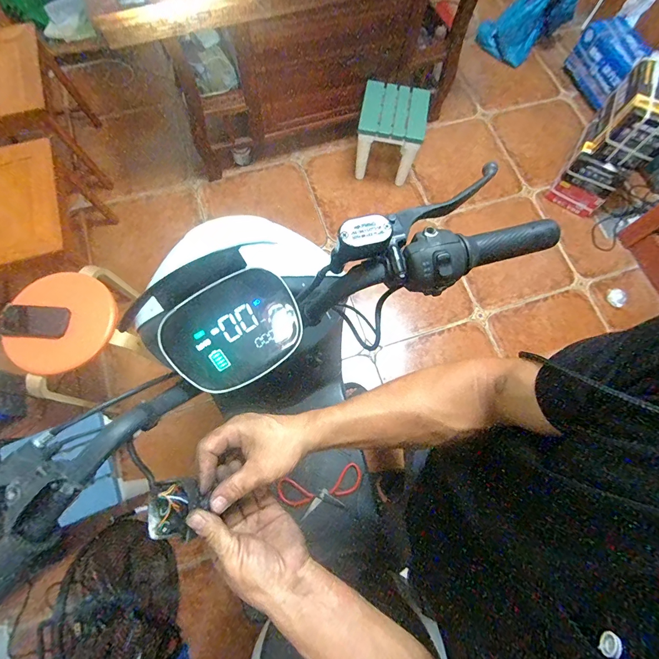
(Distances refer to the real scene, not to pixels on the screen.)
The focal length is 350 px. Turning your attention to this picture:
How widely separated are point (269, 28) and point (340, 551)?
1495 millimetres

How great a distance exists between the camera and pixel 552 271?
1.51 metres

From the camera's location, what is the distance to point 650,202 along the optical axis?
1.50 m

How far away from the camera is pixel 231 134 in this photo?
1414mm

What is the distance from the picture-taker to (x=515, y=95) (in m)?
1.79

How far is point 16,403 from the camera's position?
1252mm

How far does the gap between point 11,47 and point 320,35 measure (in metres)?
1.10

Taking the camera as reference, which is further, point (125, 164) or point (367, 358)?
point (125, 164)

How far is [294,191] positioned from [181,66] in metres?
0.57

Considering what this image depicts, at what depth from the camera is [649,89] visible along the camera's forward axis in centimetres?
119.7

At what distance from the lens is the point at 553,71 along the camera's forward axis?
5.776 ft

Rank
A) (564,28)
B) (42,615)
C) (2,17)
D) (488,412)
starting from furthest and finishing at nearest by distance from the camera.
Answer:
(564,28) > (2,17) > (42,615) > (488,412)

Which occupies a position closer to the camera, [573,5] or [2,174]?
[2,174]

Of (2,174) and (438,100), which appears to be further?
(438,100)

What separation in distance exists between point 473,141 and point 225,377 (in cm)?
171.8

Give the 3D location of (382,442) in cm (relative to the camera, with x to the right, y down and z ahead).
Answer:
(5.7, 12.1, 38.2)

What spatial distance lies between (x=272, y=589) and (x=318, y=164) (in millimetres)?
1580

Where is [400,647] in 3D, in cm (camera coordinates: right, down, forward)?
(6.4, 28.8, 32.2)

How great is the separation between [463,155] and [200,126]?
1.13 m

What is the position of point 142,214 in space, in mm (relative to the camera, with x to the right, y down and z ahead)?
(-787, -483, 1494)

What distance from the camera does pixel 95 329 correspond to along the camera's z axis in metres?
0.94

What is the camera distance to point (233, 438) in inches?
14.03

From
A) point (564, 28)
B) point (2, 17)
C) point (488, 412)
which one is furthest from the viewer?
point (564, 28)
